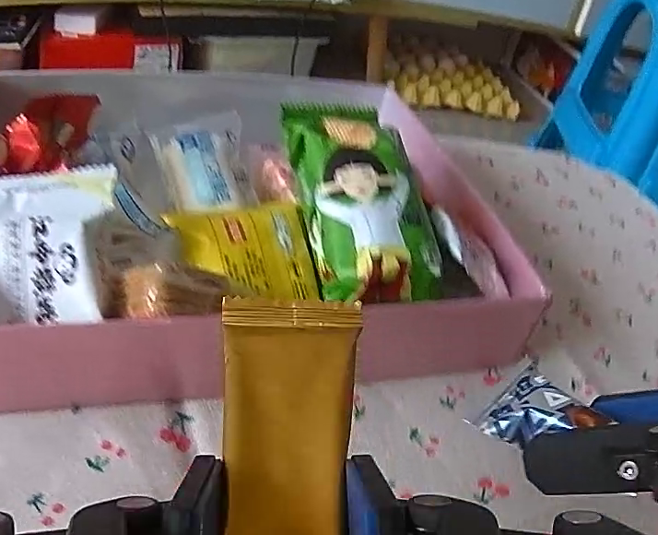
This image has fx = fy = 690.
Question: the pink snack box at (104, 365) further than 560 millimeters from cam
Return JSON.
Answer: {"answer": false}

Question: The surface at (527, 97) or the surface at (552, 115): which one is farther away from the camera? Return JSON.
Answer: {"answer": "surface at (527, 97)"}

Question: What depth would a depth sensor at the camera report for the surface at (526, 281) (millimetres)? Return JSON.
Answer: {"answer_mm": 310}

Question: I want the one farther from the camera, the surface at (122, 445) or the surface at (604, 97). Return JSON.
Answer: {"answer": "surface at (604, 97)"}

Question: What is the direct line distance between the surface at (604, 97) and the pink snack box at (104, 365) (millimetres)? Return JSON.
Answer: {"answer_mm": 1182}

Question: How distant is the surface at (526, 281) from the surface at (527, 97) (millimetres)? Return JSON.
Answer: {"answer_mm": 1234}

